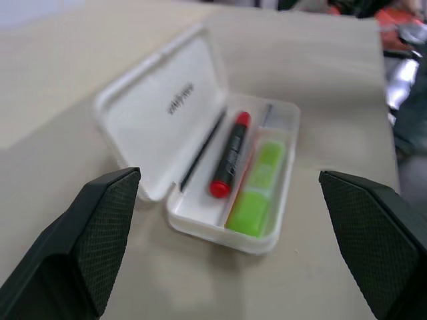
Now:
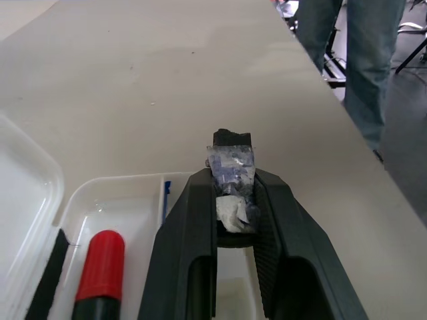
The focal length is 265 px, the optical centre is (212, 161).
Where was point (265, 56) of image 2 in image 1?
[350, 65]
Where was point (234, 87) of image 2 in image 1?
[320, 78]
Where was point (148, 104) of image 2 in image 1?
[269, 76]
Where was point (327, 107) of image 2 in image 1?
[373, 98]
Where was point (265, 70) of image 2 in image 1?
[345, 73]
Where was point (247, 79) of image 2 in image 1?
[330, 75]
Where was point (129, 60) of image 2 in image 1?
[263, 53]
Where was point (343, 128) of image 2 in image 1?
[375, 108]
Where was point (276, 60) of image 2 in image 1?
[356, 69]
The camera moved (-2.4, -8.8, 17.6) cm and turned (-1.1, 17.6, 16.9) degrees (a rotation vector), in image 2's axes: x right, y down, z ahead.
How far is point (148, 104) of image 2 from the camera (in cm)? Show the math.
Same point in image 1: (269, 76)
Lens distortion: small
With the camera's turn undone = (269, 76) rotated by (1.1, -17.6, -16.9) degrees = (160, 70)
Shift in y = 70 - 104 = -34 px
Pixels from centre = 70 - 161 = -91 px
Depth = (focal length × move down - pixels from centre × move ahead) / shift = (265 × (-8.8) - (-91) × 17.6) / (-34) = (-2332 - (-1601.6)) / (-34) = -730.4 / (-34) = 21.5 cm
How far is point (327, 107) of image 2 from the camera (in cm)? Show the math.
Same point in image 1: (373, 98)
Lens distortion: small
With the camera's turn undone = (373, 98) rotated by (1.1, -17.6, -16.9) degrees = (256, 72)
Shift in x = 256 - 327 = -71 px
Pixels from centre = 256 - 212 = 44 px
Depth = (focal length × move right - pixels from centre × move ahead) / shift = (265 × (-2.4) - 44 × 17.6) / (-71) = (-636 - 774.4) / (-71) = -1410.4 / (-71) = 19.9 cm
